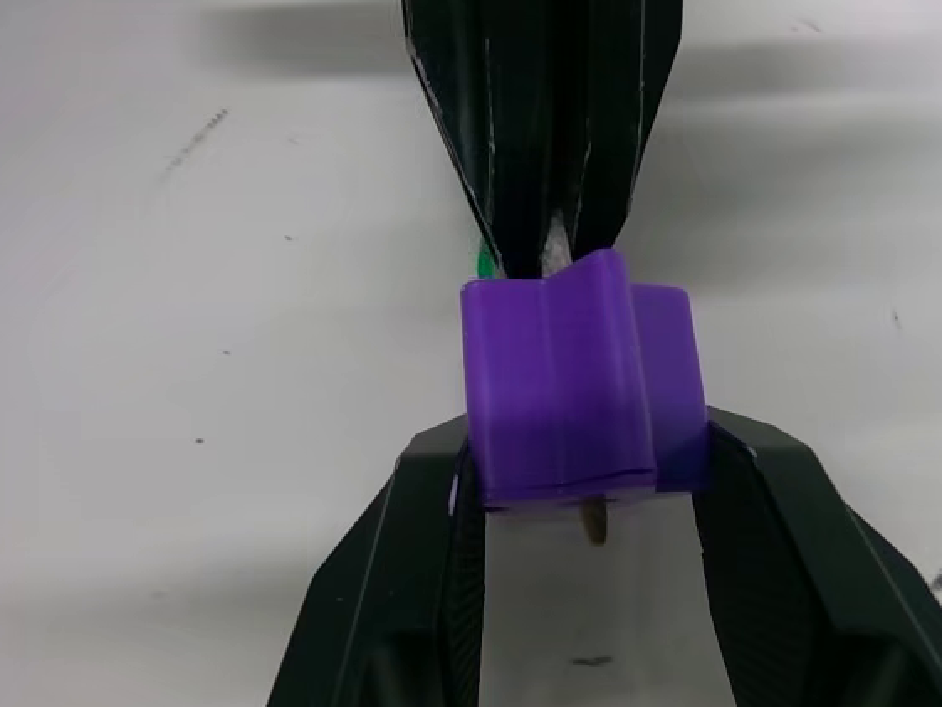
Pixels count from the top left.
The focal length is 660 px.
Would the purple block near <583, 377> make it through a 60 millimeters-wide passage? Yes or no?
Yes
Looking at this photo, what's the depth of the purple block near <583, 377>, in mm? Answer in a sentence.
The camera sees the purple block near <583, 377> at a depth of 78 millimeters.
